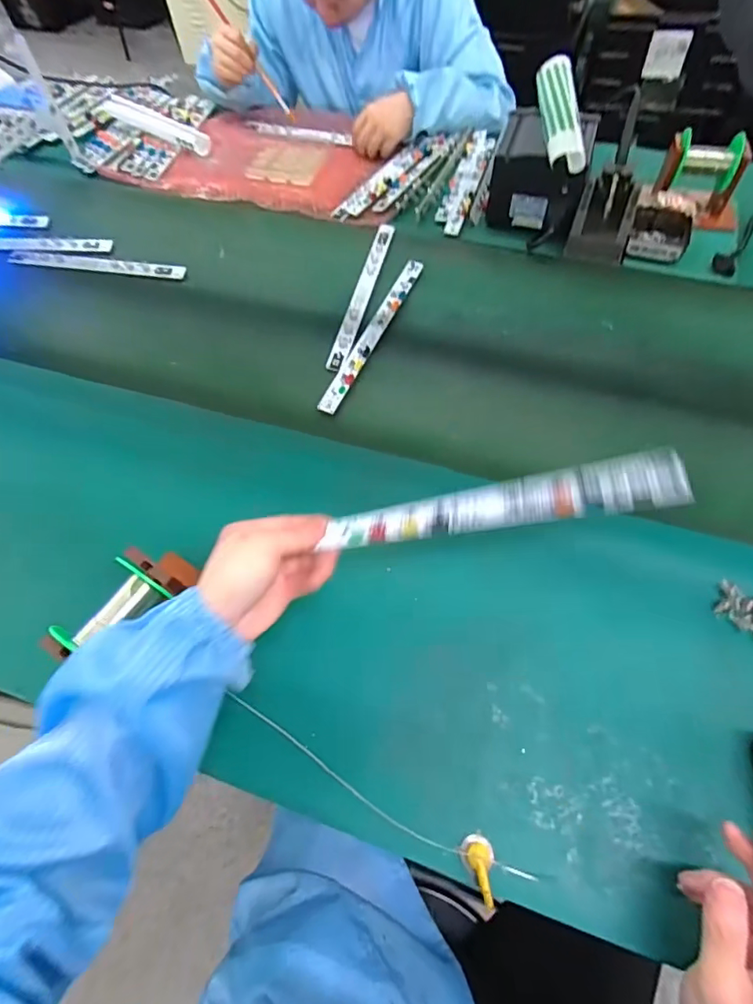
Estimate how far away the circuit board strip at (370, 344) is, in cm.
64.3
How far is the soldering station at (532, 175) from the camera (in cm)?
71.3
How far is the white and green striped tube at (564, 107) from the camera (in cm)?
68.3
